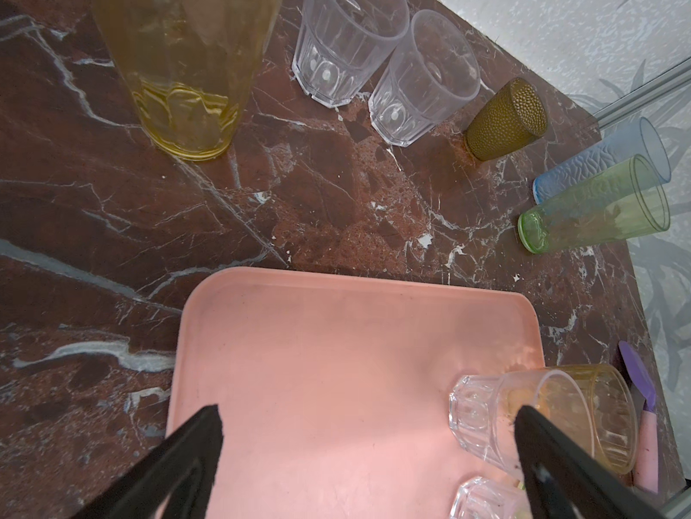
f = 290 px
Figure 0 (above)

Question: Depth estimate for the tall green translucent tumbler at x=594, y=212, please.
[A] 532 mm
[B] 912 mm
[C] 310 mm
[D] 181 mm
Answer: C

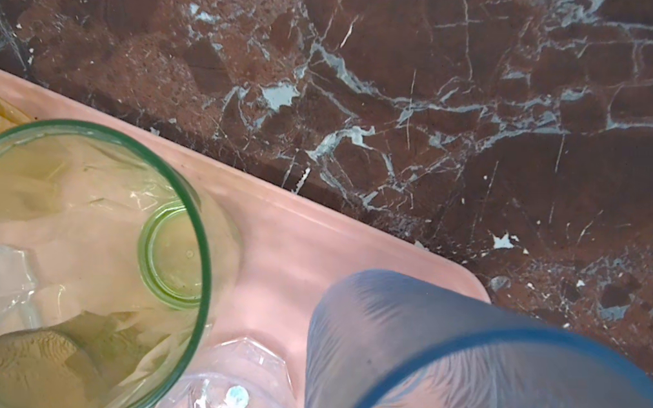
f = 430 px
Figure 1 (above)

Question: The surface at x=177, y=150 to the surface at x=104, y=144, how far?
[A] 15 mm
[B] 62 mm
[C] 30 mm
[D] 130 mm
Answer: D

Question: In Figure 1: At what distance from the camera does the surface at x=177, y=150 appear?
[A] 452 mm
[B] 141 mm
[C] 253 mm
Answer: C

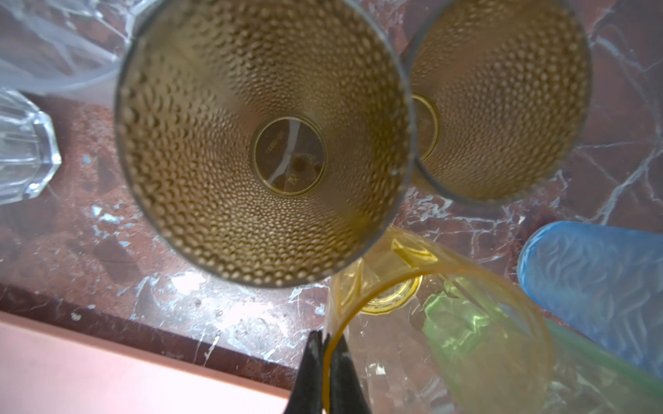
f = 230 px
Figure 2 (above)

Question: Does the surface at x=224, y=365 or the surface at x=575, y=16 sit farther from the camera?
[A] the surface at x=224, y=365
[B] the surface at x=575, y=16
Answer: A

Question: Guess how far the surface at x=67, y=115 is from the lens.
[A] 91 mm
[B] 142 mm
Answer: B

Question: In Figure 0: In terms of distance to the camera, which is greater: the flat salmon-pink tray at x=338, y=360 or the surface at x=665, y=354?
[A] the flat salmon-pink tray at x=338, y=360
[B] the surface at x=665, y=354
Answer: B

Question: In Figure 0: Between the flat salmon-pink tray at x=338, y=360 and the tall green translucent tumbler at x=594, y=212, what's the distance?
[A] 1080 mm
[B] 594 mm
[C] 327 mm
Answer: C

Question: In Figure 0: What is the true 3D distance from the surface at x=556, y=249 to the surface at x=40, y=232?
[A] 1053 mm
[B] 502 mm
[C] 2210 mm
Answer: B

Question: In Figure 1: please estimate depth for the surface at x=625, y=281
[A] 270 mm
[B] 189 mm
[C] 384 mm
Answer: A

